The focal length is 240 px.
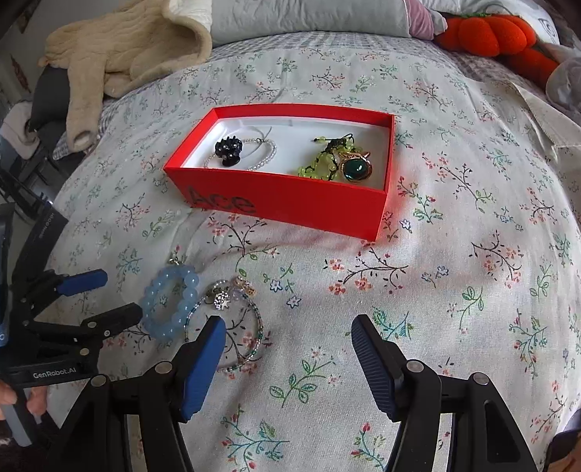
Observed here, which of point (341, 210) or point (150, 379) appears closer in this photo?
point (150, 379)

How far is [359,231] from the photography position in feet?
0.56

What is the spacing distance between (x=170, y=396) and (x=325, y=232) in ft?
0.51

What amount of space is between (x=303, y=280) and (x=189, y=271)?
9.5 centimetres

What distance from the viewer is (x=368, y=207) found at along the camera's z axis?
14.6 cm

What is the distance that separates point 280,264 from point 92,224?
28.4 cm

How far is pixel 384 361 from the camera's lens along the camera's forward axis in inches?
2.96

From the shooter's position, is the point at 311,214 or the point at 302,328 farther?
the point at 311,214

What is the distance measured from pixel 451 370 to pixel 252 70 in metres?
0.50

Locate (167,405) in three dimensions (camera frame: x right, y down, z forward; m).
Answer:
(-0.037, 0.049, 0.052)

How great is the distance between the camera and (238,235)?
0.20 metres

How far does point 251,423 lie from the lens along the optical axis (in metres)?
0.11

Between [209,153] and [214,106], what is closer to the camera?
[209,153]

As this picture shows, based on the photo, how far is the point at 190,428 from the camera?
115mm

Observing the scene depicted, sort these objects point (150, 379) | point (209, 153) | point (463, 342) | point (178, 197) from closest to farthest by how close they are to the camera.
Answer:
point (150, 379)
point (463, 342)
point (209, 153)
point (178, 197)

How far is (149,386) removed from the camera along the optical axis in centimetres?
5.8

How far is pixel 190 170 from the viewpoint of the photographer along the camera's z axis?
0.567 ft

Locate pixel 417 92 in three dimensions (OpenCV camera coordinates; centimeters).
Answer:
(19.5, -22.8, 29.0)

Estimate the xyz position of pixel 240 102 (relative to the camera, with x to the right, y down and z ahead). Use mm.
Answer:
(-87, -235, 371)

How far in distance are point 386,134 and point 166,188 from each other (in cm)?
24.4

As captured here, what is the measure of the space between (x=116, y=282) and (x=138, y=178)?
159 mm

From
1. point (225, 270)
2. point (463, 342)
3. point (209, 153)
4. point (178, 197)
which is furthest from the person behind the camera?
point (178, 197)

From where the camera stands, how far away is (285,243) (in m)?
0.18
